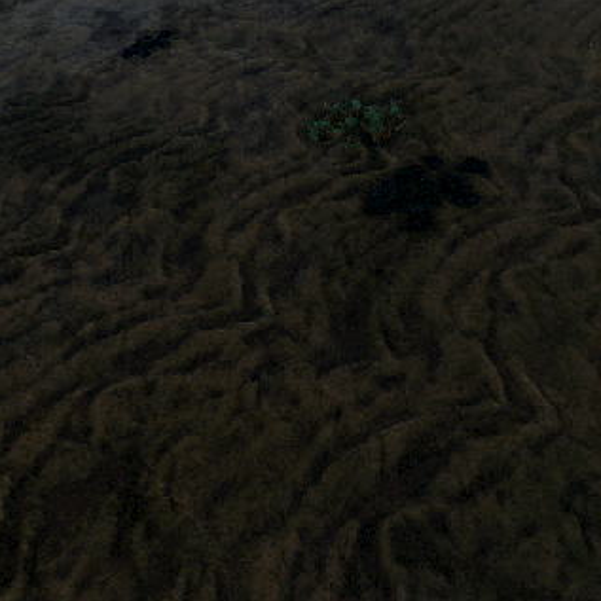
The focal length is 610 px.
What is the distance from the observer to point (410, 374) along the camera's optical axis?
8.98 ft

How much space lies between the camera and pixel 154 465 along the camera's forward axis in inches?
104

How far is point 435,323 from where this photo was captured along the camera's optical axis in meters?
2.92

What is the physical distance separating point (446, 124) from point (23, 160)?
307 centimetres

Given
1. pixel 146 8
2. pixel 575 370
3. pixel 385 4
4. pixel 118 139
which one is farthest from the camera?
pixel 146 8

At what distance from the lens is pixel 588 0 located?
15.3 feet

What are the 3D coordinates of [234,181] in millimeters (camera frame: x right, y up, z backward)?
(-419, 805, -4030)

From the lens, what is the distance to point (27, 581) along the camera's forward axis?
234 cm

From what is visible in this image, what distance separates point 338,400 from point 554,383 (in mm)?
935

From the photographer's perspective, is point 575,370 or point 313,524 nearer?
point 313,524

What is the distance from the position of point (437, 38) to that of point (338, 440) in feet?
12.6

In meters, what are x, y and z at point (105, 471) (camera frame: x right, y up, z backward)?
(-0.74, -0.65, -2.68)

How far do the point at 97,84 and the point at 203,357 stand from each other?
350 cm

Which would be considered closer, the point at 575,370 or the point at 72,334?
the point at 575,370

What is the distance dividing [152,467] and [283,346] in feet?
2.44

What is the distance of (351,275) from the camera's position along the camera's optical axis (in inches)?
126

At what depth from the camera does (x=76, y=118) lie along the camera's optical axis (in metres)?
5.01

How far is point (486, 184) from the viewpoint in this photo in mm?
3540

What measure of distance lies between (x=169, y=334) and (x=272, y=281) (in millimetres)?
573

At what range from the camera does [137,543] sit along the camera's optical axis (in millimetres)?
2382

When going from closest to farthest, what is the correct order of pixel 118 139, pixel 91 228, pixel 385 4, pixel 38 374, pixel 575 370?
pixel 575 370 < pixel 38 374 < pixel 91 228 < pixel 118 139 < pixel 385 4

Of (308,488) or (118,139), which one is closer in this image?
(308,488)

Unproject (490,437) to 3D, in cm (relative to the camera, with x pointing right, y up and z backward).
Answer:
(76, -53, -243)
